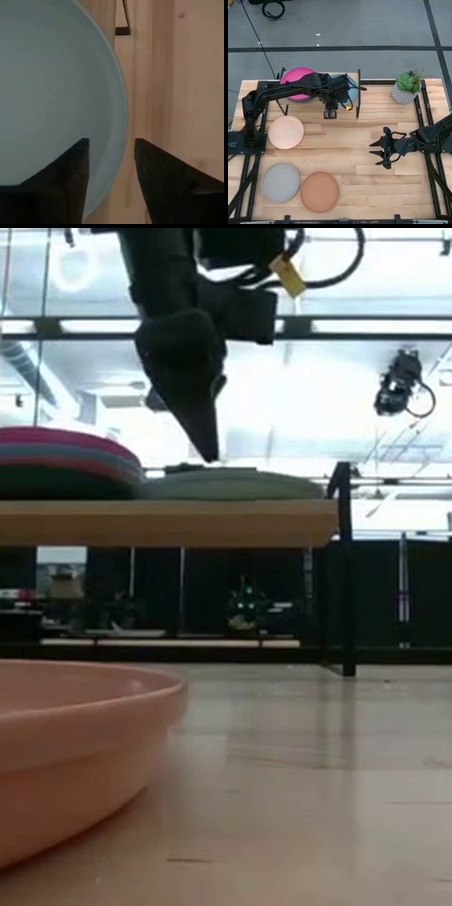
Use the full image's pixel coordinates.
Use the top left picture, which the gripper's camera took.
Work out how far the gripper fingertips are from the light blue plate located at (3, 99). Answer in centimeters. 9.8
